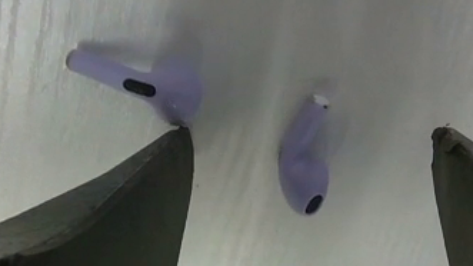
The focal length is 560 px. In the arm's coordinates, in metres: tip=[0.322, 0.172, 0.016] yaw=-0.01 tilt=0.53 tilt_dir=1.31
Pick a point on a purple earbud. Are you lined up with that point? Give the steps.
Purple earbud: at (300, 163)
Where the gripper would land: (309, 132)
Error right in the image ~ -0.003 m
Error up in the image ~ -0.008 m
Image right, in the arm's axes = (cos(yaw), sin(yaw)) = (cos(-0.01), sin(-0.01)) = (1.000, -0.010)
Image up, in the arm's axes = (-sin(yaw), cos(yaw)) = (0.010, 1.000)
Move = error right * image right + error up * image up = -0.003 * (1.000, -0.010) + (-0.008) * (0.010, 1.000) = (-0.003, -0.008) m
Goal = tip + move = (0.322, 0.172) + (-0.003, -0.008) = (0.319, 0.164) m
Length of the move = sqrt((-0.003)**2 + (-0.008)**2) = 0.009 m
Lined up (within 0.02 m)? 0.009 < 0.02, so yes
